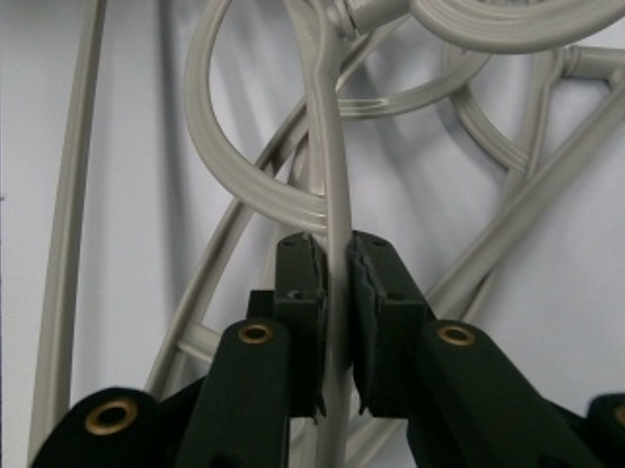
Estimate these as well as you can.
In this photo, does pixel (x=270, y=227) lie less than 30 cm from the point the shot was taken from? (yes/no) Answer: Yes.
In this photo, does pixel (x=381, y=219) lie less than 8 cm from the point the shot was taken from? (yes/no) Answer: No.
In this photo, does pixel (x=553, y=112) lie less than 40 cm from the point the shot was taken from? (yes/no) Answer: Yes.
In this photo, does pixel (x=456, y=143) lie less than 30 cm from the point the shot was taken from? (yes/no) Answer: Yes.
